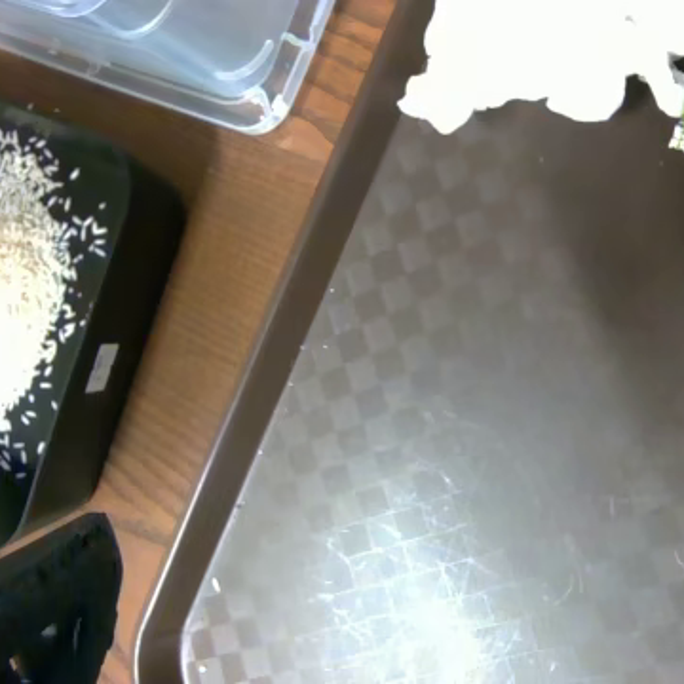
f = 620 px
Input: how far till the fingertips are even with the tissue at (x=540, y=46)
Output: 158 millimetres
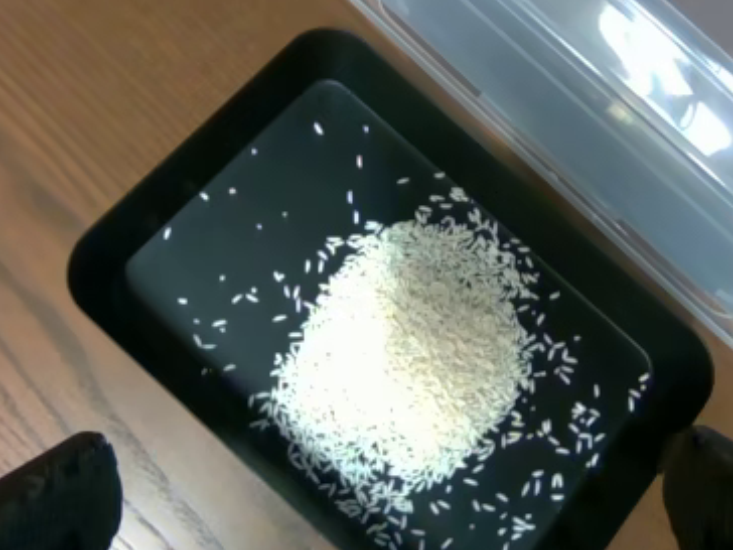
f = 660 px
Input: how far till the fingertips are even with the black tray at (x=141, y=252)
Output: 224 millimetres
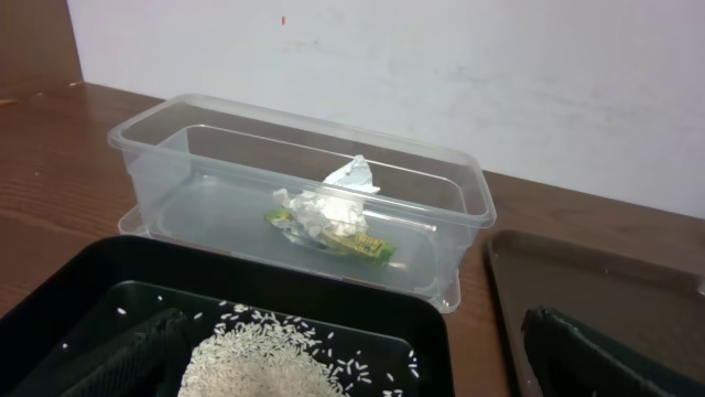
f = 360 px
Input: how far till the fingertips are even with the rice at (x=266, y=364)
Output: 102 millimetres
